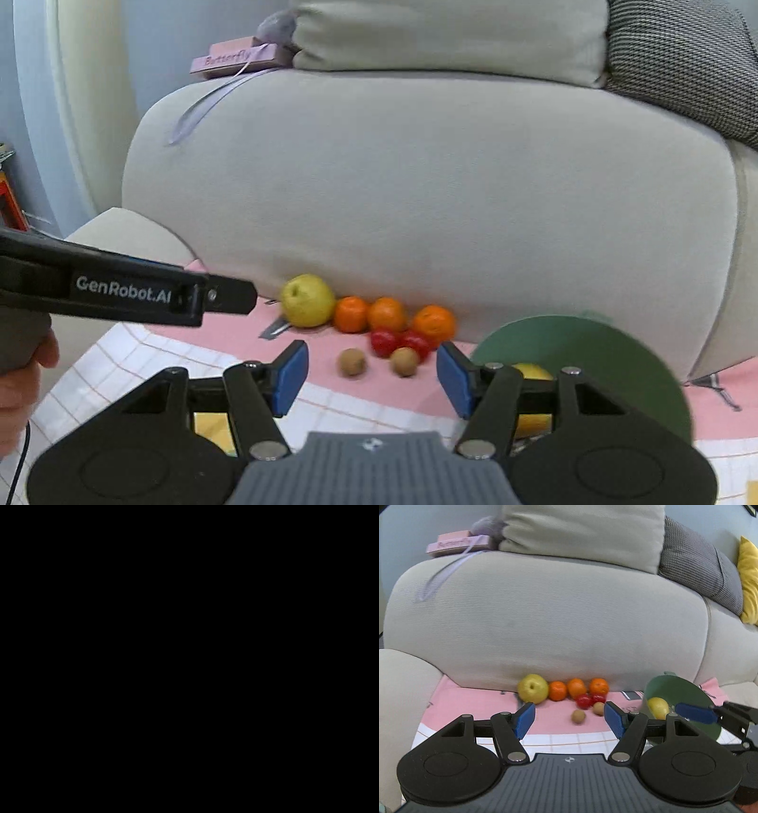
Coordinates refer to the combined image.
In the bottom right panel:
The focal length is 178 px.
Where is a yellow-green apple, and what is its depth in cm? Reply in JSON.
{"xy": [533, 688], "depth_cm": 31.8}
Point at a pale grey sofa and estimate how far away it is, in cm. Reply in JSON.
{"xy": [556, 618], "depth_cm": 32.5}
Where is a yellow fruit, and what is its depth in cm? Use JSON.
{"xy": [658, 707], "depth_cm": 29.5}
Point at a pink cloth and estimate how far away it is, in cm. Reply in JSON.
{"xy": [478, 706], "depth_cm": 31.1}
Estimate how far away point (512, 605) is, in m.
0.303
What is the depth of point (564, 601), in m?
0.319
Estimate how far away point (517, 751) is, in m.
0.065
